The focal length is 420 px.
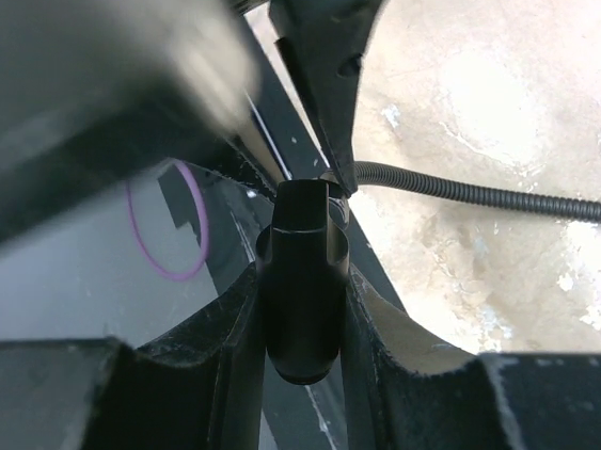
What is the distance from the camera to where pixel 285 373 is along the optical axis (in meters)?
0.129

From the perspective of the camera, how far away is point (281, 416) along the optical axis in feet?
1.163

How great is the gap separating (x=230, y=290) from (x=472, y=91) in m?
0.289

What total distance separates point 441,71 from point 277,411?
1.030 ft

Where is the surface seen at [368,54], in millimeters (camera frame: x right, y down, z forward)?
(60, -151, 368)

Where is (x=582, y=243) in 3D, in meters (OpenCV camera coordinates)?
(0.192, 0.013, 0.280)

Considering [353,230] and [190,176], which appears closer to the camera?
[353,230]

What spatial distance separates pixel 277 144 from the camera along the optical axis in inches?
15.88

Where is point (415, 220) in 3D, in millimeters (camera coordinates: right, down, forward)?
(92, -4, 332)

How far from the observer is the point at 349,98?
0.122m

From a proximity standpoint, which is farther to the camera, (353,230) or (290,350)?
(353,230)

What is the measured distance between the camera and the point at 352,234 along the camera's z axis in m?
0.357

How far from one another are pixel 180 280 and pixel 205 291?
0.033 metres

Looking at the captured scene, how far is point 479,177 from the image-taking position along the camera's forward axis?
314mm

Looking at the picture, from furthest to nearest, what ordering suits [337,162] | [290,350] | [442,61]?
[442,61], [337,162], [290,350]

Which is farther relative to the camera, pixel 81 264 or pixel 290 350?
pixel 81 264

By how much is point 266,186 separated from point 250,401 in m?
0.077

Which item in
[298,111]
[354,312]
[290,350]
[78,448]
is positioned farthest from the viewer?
[298,111]

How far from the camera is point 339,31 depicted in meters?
0.091

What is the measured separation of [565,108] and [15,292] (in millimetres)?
631

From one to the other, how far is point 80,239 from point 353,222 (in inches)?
13.21

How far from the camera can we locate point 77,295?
0.486m

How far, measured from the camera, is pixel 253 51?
1.403 feet
